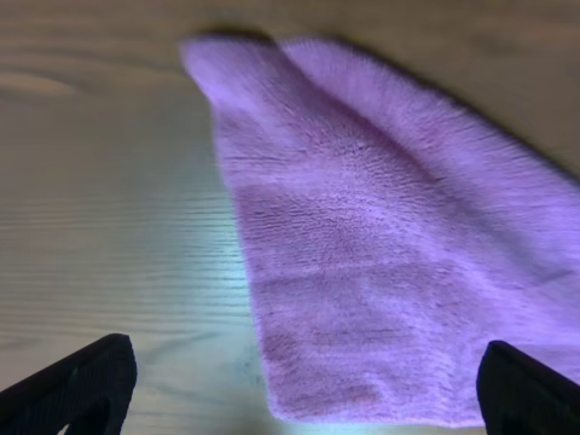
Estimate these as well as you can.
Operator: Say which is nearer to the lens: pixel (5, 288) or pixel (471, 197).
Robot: Pixel (471, 197)
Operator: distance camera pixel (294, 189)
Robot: 0.252 m
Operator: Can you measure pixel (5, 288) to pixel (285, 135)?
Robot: 0.242 m
